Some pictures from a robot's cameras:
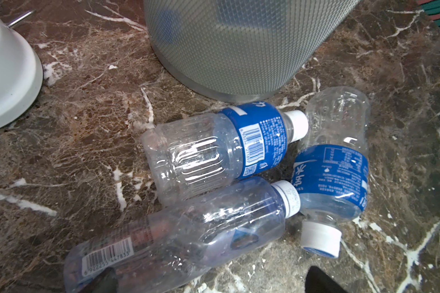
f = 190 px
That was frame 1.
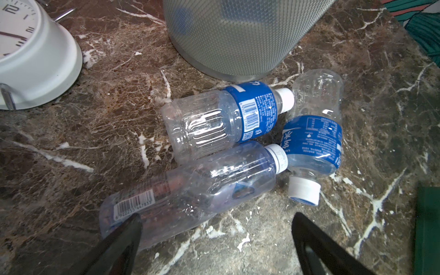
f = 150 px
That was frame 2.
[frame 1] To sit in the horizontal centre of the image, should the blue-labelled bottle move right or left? left
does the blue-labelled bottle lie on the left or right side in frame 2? right
